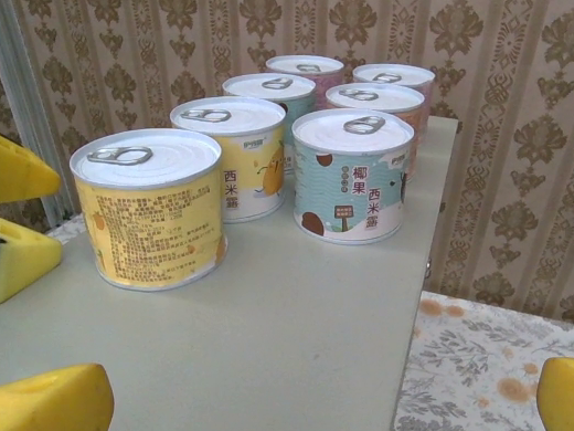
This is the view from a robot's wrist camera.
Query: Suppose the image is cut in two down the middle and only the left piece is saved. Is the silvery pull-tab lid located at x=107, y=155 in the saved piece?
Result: yes
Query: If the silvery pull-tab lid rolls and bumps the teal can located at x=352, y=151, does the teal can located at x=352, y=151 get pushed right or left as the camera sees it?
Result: right
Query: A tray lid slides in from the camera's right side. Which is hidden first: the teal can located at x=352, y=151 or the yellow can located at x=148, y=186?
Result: the teal can
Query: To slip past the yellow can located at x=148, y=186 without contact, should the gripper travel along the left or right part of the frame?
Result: right
